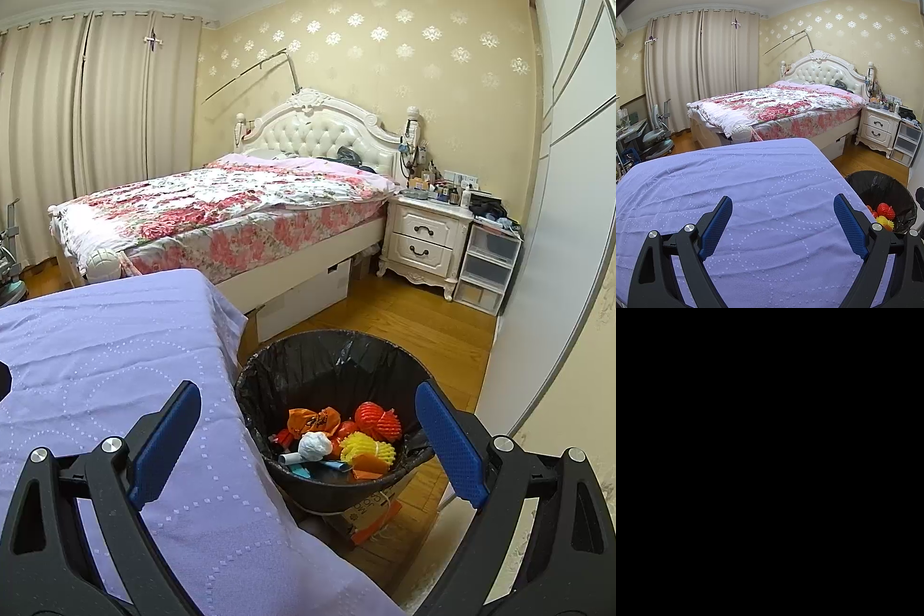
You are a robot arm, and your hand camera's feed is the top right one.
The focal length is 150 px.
[request] Say the depth of point (826,123). Report lengths in m.
[reply] 1.09
[request] What's the additional depth of point (854,146) compared with the purple table @ (733,180)? Report lengths in m.
[reply] 1.35
[request] How far would I have to move to get from point (826,123) to the purple table @ (733,180) in a straight line? Report lengths in m.
[reply] 0.99
[request] Please report the distance between the lens and point (673,97). Report lengths in m.
[reply] 2.09
[request] the depth at point (732,83)? Report lengths in m.
[reply] 2.72
[request] Say the depth of point (855,155). Report lengths in m.
[reply] 1.51
